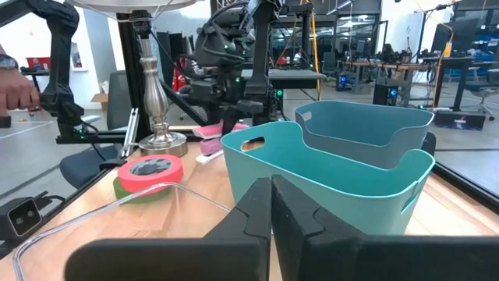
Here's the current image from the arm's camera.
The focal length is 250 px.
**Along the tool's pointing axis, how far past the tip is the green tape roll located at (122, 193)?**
The green tape roll located at (122, 193) is 296 mm ahead.

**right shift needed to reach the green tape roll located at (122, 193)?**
no

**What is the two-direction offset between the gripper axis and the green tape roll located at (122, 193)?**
The sideways and vertical offset from the gripper's axis to the green tape roll located at (122, 193) is 237 mm left and 191 mm down.

